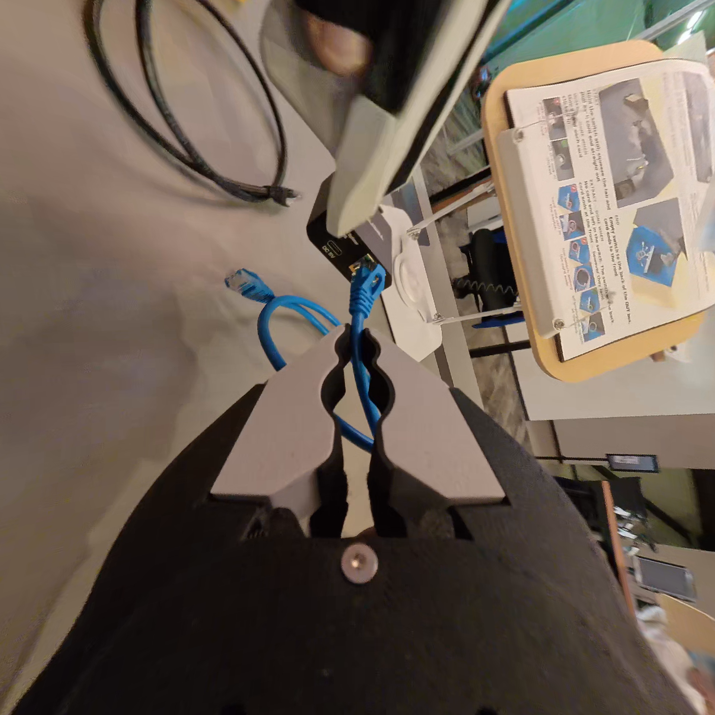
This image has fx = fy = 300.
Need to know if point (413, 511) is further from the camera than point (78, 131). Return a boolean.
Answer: False
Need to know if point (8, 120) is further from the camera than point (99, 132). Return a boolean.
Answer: False
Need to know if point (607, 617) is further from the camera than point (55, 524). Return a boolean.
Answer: False
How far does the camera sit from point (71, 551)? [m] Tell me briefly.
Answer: Estimated at 0.131 metres.
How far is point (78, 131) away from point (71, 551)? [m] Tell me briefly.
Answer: Approximately 0.208 metres.
